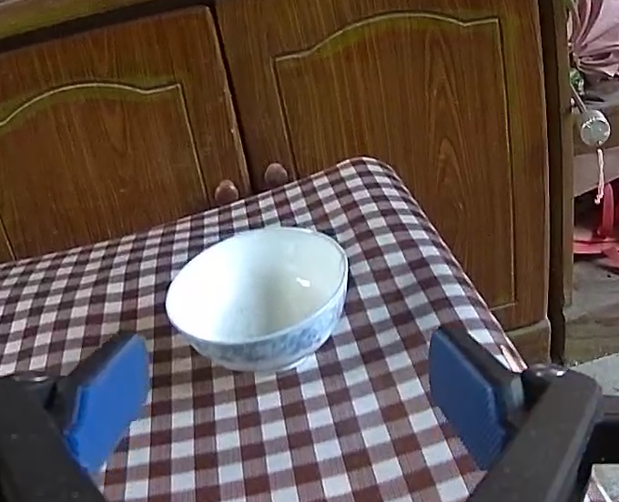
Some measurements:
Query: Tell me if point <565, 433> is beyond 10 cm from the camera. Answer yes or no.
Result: no
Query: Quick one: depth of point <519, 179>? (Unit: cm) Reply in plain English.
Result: It's roughly 82.6 cm from the lens.
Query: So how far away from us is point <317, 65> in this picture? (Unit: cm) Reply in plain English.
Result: Roughly 73.1 cm from the viewpoint.
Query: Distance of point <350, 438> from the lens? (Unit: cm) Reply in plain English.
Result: It's about 41.0 cm away.
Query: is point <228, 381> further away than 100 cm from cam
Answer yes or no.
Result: no
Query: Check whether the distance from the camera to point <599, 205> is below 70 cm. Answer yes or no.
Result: no
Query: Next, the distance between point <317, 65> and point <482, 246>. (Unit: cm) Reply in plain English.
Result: approx 32.6 cm
